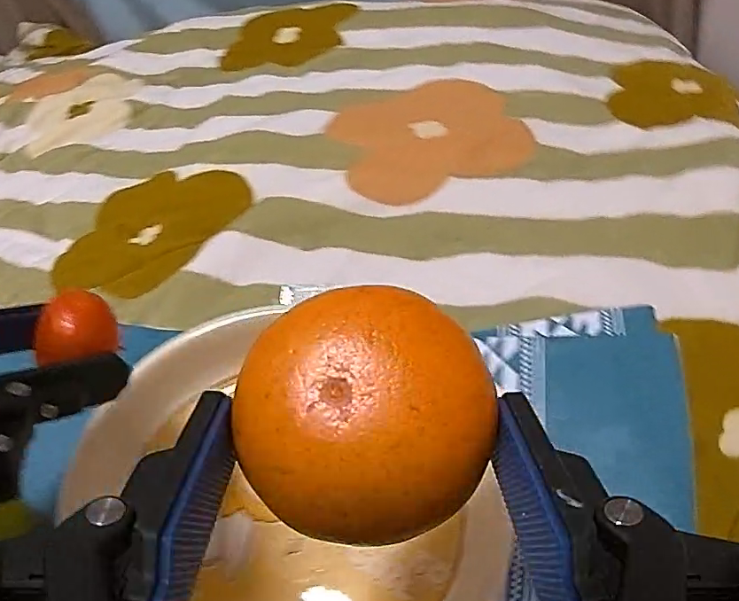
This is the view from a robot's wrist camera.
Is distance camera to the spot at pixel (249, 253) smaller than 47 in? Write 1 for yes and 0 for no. 1
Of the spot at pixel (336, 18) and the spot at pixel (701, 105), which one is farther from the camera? the spot at pixel (336, 18)
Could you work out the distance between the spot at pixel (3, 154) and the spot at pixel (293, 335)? 44.5 in
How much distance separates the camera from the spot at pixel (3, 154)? 35.8 in
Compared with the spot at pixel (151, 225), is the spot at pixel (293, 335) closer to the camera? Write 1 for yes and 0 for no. 1
